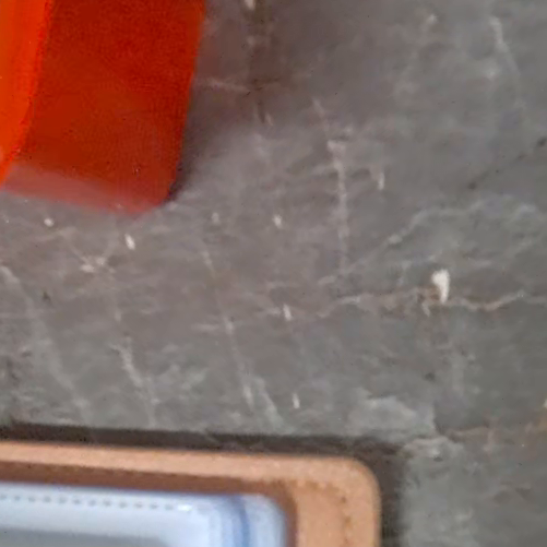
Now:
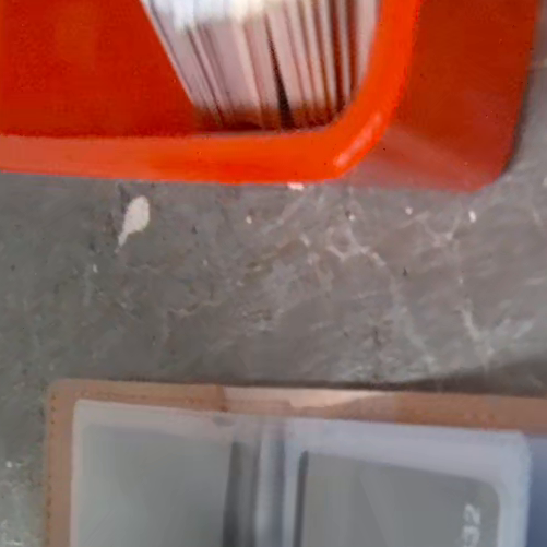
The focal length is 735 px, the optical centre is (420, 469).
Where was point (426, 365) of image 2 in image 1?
[77, 409]
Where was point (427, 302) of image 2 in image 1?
[76, 336]
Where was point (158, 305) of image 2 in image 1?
out of view
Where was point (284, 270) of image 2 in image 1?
out of view
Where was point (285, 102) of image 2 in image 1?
out of view
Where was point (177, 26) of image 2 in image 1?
out of view
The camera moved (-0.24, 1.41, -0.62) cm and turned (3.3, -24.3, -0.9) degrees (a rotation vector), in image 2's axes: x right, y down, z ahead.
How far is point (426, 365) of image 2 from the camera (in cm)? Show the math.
In image 1: (77, 409)
Lens distortion: small, but non-square pixels can throw off triangulation
Depth ≈ 12.1 cm
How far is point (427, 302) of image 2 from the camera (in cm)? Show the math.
In image 1: (76, 336)
Lens distortion: small, but non-square pixels can throw off triangulation
Depth ≈ 12.1 cm
